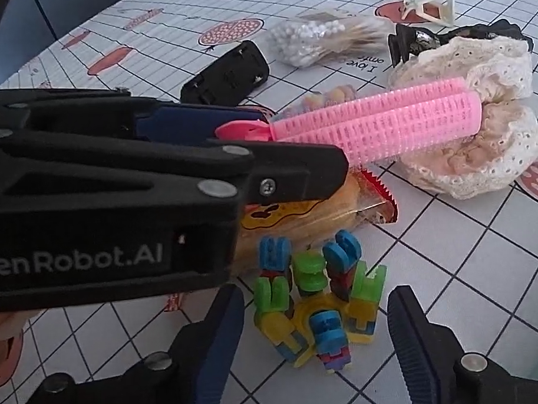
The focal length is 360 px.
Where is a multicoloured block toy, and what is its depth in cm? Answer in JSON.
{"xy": [316, 333], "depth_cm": 9.6}
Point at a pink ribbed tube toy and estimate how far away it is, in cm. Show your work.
Position in the image: (385, 125)
Edge pixels: (345, 102), (357, 165)
Span in pixels = sqrt((357 - 345)^2 + (165 - 102)^2) = 64 px
Actual span: about 2.5 cm
Depth = focal length * actual span / span in pixels = 360 * 2.5 / 64 = 14.1 cm
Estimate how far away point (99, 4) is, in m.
1.23
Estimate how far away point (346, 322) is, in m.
0.11
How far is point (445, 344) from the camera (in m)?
0.08
